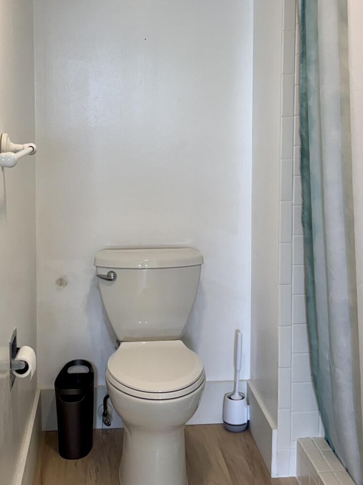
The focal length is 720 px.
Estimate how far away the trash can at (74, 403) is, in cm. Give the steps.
Edge pixels: (74, 359), (74, 459)
Physical size ≈ 40.4 cm
Size in the image = 459 - 359 = 100 px
Depth = focal length * physical size / size in the image = 720 * 40.4 / 100 = 290.9 cm
